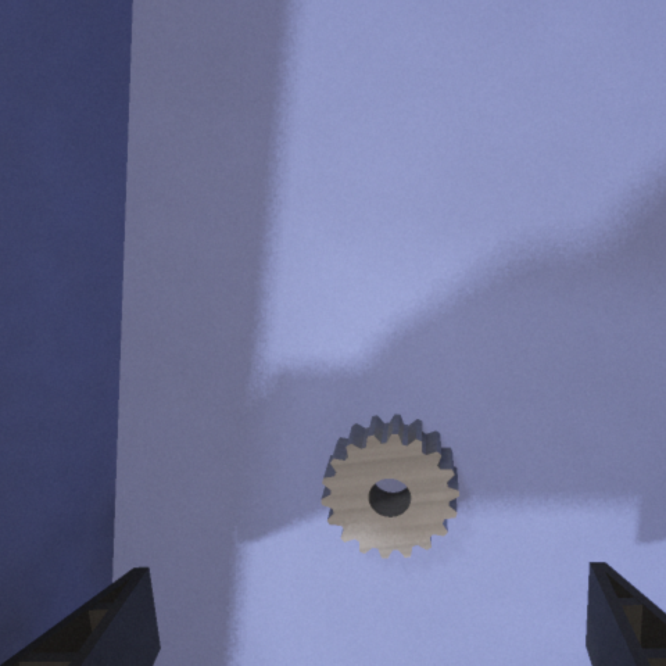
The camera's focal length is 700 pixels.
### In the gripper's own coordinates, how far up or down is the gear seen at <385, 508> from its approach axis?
0.010 m up

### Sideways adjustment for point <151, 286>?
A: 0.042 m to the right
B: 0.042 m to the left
B

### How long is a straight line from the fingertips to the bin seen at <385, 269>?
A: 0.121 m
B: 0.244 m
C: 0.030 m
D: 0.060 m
D

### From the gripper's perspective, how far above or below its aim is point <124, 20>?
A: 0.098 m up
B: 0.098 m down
A

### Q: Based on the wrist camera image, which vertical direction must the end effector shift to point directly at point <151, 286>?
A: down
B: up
B

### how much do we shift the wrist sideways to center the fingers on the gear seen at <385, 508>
0.002 m to the right

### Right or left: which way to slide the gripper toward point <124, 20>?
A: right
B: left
B

